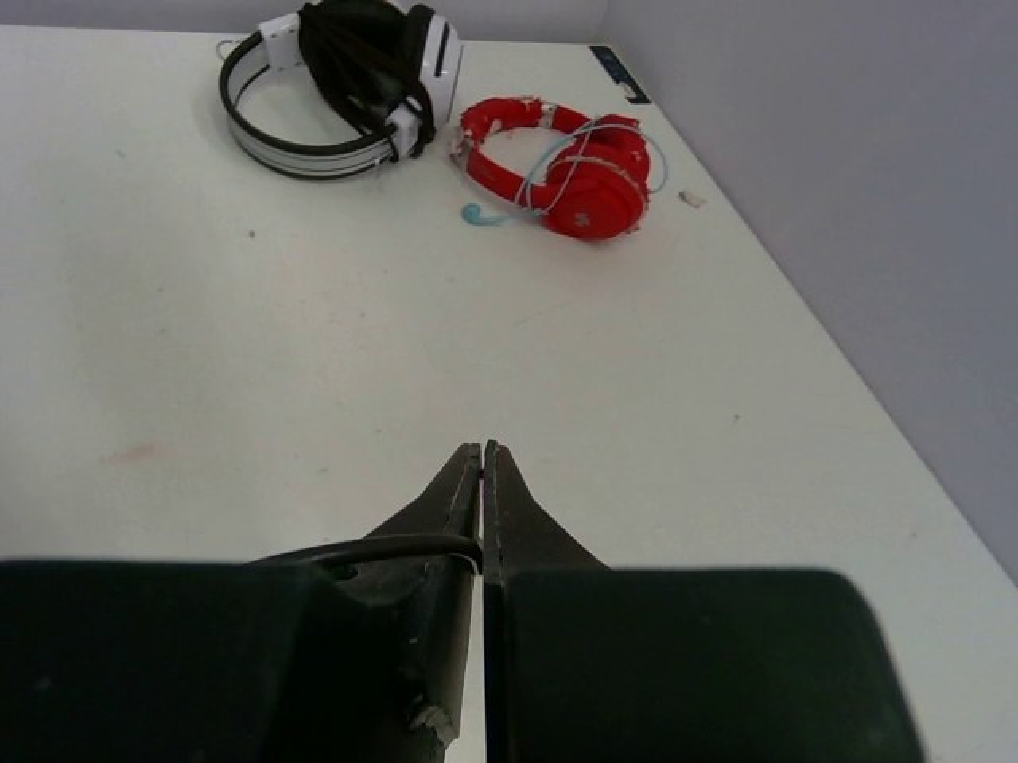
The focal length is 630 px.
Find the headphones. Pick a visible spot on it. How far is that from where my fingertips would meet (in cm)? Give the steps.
Where the fingertips would meet: at (483, 460), depth ≈ 14.9 cm
Headphones: at (384, 64), depth ≈ 49.6 cm
Ahead = object depth − fingertip depth = 49.6 − 14.9 = 34.7 cm
Right of the fingertips ≈ -9.4 cm
Down from the fingertips ≈ -27.9 cm
Distance = √(ahead² + right² + down²) = √(34.7² + (-9.4)² + (-27.9)²) = 45.5 cm
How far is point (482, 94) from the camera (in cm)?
64.6
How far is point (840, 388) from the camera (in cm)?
57.4
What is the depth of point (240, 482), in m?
0.371
